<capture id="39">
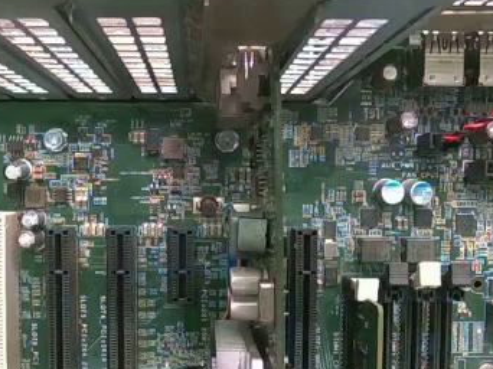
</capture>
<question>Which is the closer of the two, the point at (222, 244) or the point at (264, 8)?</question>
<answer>The point at (264, 8).</answer>
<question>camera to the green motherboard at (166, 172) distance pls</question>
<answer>Approx. 19.4 centimeters.</answer>
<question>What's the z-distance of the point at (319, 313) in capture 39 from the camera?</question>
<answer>Approx. 19.8 centimeters.</answer>
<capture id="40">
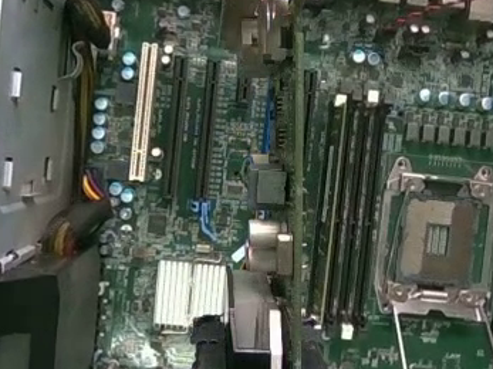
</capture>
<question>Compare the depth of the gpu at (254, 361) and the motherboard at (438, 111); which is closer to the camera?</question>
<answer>The gpu.</answer>
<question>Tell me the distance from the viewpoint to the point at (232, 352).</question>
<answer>Approx. 12.0 centimeters.</answer>
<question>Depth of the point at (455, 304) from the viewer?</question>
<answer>Approx. 36.7 centimeters.</answer>
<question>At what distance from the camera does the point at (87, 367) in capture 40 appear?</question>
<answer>Approx. 33.9 centimeters.</answer>
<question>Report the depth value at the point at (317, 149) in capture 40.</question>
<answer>Approx. 36.5 centimeters.</answer>
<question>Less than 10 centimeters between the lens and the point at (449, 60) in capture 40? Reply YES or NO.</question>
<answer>NO.</answer>
